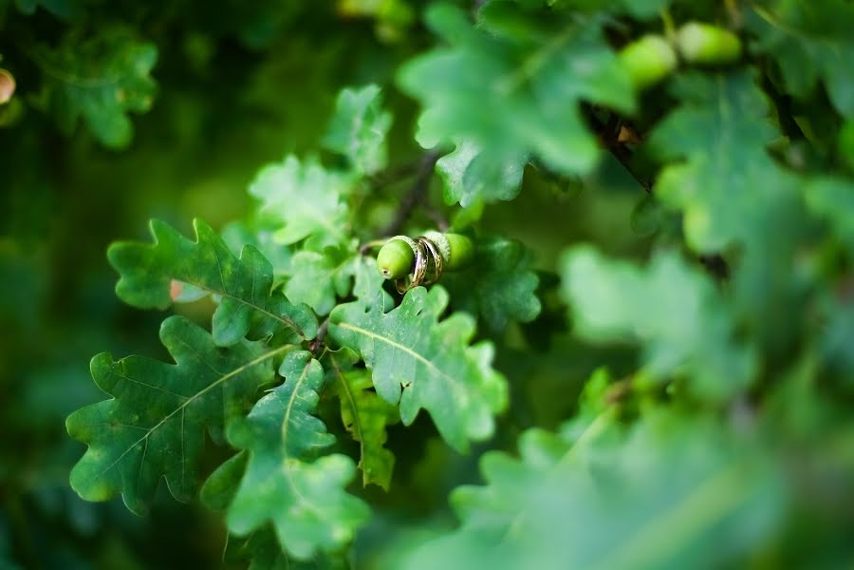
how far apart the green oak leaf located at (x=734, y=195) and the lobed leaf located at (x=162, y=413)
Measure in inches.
They're about 8.5 in apart.
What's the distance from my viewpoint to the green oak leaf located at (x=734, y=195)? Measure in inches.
Depth: 15.2 in.
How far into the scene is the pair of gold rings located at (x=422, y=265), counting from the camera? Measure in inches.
About 18.4 in from the camera.
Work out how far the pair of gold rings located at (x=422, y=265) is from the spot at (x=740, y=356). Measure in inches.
roughly 5.9 in
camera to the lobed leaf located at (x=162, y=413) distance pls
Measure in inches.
Roughly 17.8 in from the viewpoint.
